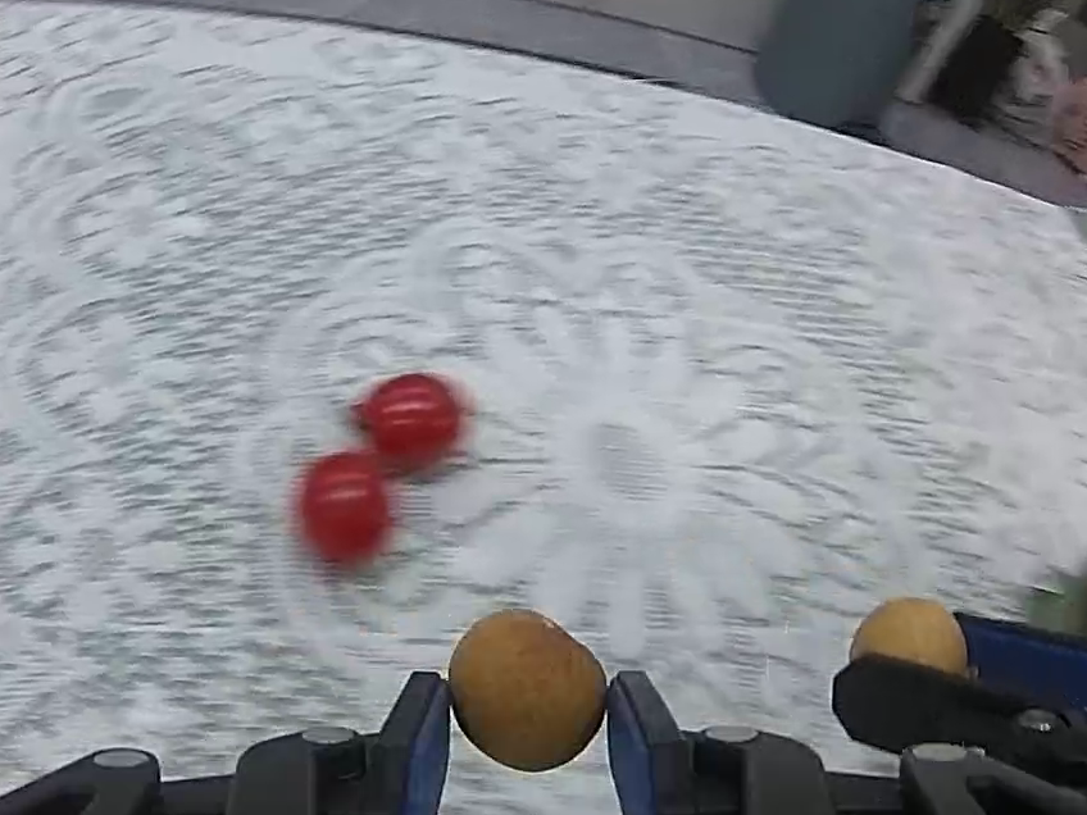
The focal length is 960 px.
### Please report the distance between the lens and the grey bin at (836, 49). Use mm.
Roughly 1423 mm

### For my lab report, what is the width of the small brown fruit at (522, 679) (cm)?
Roughly 2.7 cm

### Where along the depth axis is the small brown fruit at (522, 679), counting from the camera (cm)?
Roughly 15.1 cm

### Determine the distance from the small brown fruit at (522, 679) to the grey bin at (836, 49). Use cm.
Roughly 154.7 cm

